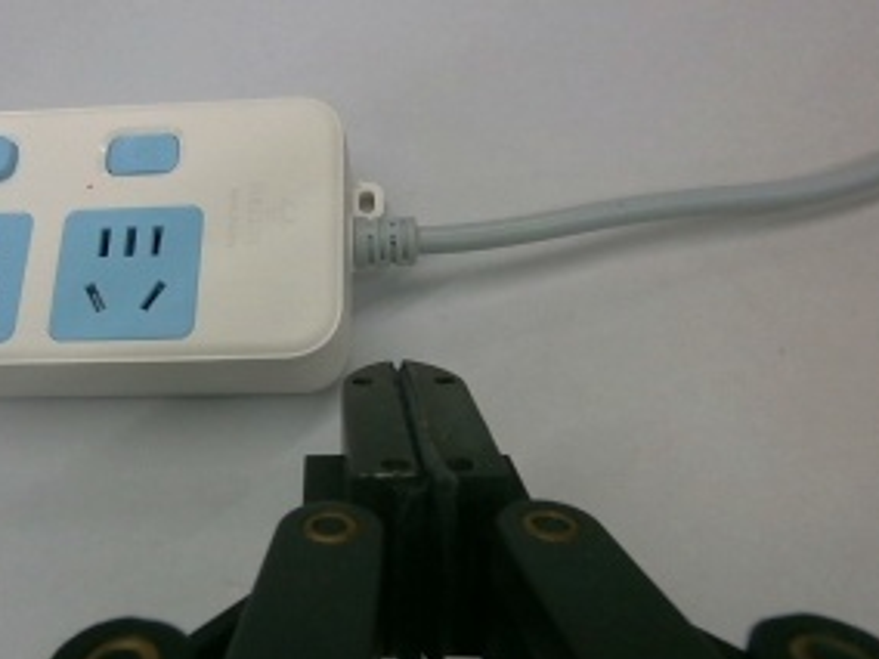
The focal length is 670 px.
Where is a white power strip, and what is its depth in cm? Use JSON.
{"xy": [94, 252], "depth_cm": 15.9}
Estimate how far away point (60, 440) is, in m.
0.176
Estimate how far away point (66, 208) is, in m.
0.163
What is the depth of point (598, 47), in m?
0.207
